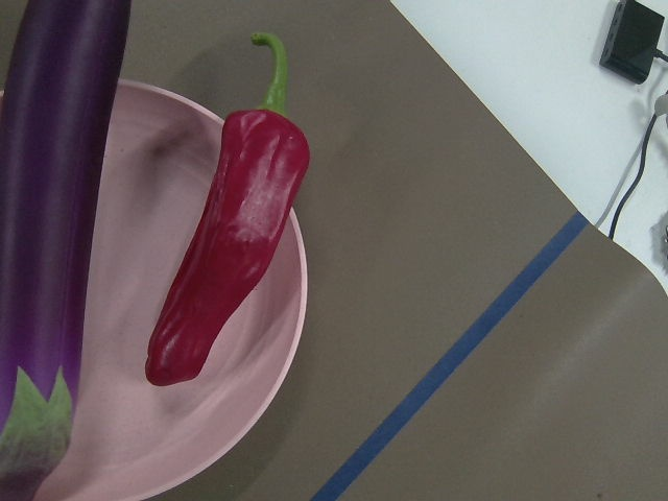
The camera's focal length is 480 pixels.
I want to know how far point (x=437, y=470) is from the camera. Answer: 270 millimeters
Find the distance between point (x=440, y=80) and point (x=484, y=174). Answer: 65 millimeters
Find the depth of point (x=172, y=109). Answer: 245 millimeters
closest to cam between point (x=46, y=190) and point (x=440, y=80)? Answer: point (x=46, y=190)
